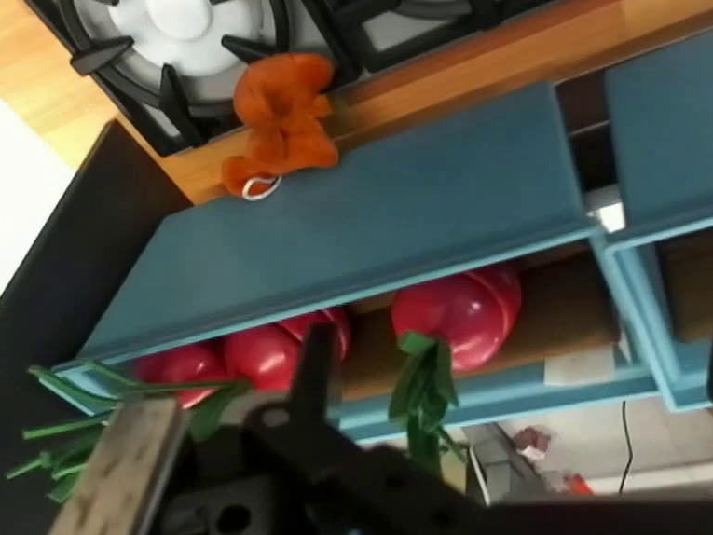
The distance from the camera to the point at (x=663, y=197) is 22.1cm.
The point at (x=27, y=528) sits 31.1cm from the camera.
Seen from the camera, the point at (x=252, y=409) lies at a depth of 11.5cm.
